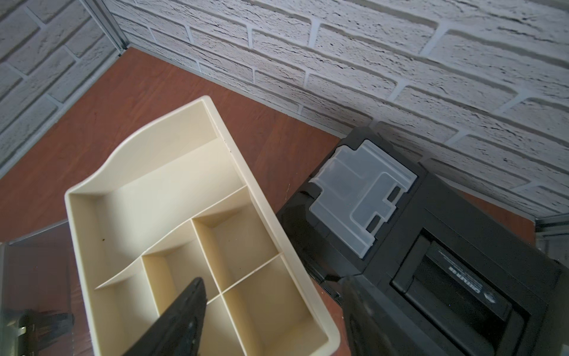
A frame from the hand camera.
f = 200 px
* **d_depth(the black plastic toolbox seen at (446, 246), point (166, 339)):** 16.4 centimetres
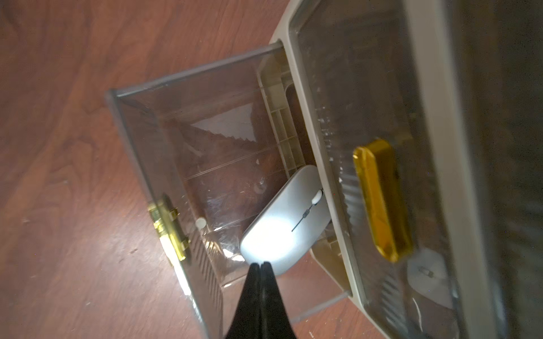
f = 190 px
* **d_depth(point (209, 149), point (386, 253)):** 10.5 centimetres
